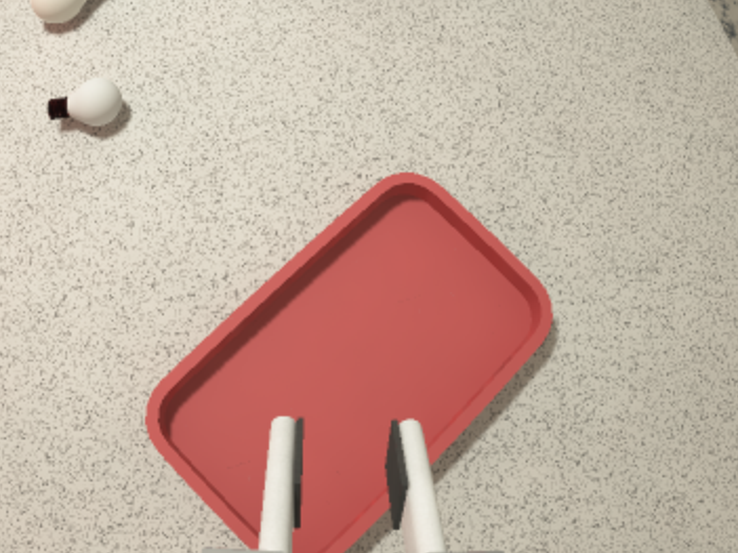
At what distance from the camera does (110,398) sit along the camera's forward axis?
24.3cm

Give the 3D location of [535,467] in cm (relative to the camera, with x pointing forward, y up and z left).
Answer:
(25.4, -8.7, -7.8)

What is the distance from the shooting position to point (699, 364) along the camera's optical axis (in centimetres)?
28.0

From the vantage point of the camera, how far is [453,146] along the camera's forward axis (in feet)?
0.986

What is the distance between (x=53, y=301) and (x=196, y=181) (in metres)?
0.092

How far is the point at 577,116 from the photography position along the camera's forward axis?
317 millimetres

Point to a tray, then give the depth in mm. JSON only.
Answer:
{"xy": [352, 362], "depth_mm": 257}

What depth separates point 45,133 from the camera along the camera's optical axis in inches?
11.05

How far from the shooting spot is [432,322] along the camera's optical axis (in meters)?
0.267

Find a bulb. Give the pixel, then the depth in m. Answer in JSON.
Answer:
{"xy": [89, 104], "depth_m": 0.263}

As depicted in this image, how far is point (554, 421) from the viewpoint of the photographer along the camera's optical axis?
0.262 metres

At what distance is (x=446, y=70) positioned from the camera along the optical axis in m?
0.316

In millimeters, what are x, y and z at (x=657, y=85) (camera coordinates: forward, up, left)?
(335, 127, -186)
